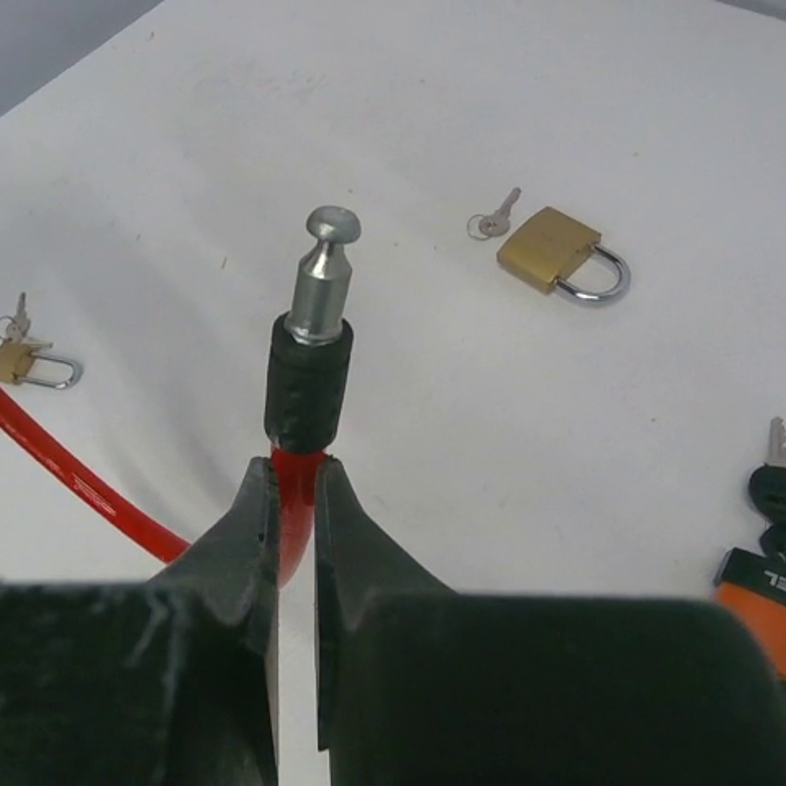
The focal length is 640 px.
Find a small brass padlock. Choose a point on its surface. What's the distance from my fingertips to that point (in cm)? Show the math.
Where the fingertips would meet: at (300, 473), depth ≈ 14.9 cm
Small brass padlock: at (554, 244), depth ≈ 37.7 cm
Ahead = object depth - fingertip depth = 37.7 - 14.9 = 22.8 cm
Right of the fingertips ≈ 14.8 cm
Down from the fingertips ≈ -10.8 cm
Distance = √(ahead² + right² + down²) = √(22.8² + 14.8² + (-10.8)²) = 29.2 cm
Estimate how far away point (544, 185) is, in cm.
42.2
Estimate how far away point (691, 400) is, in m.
0.328
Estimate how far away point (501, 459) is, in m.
0.340
